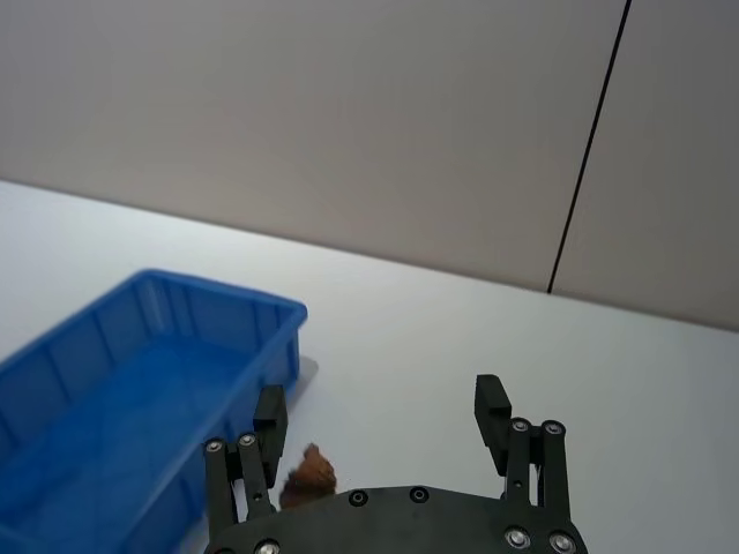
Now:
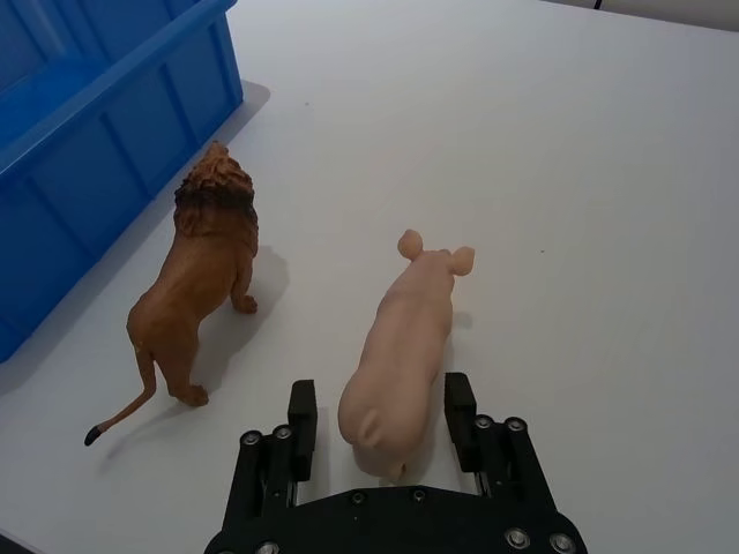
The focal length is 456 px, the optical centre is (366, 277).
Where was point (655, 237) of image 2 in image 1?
[619, 492]
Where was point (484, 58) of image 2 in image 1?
[474, 333]
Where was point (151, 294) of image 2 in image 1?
out of view
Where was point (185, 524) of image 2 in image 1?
out of view
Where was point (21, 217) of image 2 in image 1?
[173, 498]
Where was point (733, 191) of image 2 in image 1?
[669, 450]
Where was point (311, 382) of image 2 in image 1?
out of view
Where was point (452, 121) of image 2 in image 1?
[457, 390]
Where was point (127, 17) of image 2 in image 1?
[221, 314]
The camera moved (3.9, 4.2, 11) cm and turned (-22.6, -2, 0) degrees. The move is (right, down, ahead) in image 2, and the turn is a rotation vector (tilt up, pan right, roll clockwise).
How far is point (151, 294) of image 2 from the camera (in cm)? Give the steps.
Match in image 1: out of view, so can't triangulate
Estimated depth ≈ 16.3 cm
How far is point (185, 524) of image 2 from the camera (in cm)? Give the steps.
Match in image 1: out of view, so can't triangulate
Estimated depth ≈ 16.2 cm
